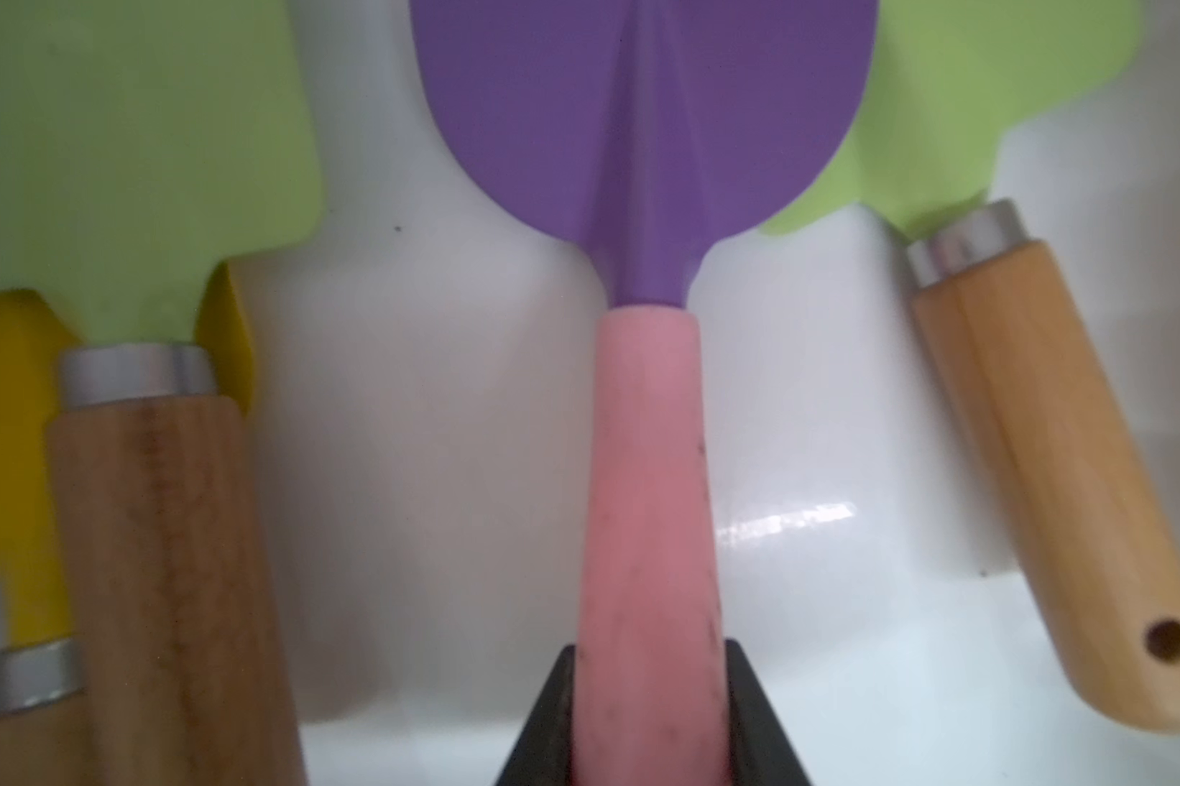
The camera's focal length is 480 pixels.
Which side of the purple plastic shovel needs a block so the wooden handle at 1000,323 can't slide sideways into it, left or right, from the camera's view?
Right.
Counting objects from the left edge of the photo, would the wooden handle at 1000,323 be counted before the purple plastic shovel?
No.
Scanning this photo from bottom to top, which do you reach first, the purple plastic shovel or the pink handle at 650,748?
The pink handle.
